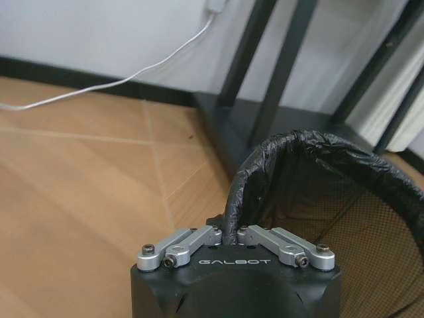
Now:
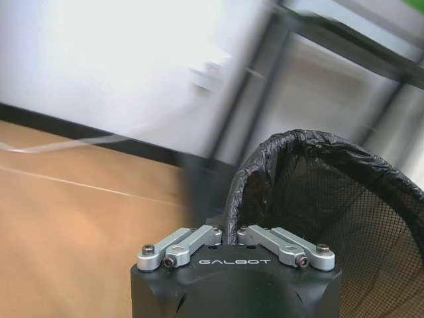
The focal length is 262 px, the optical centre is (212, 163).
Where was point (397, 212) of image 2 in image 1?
moved
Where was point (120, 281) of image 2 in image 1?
hidden
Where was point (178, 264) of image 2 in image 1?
moved
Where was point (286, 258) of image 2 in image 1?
moved
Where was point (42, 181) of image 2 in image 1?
[148, 144]
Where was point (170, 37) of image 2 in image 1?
out of view
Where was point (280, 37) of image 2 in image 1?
out of view
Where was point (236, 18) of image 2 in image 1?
out of view
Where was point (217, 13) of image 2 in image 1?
out of view
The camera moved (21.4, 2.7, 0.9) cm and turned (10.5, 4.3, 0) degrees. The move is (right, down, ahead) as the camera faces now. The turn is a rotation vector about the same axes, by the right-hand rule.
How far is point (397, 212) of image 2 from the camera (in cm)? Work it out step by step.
Match in image 1: it moved, so can't triangulate
Depth by eye ≈ 24.2 cm
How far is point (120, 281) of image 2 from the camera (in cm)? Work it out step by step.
Match in image 1: hidden, so can't triangulate
Depth by eye ≈ 51.4 cm
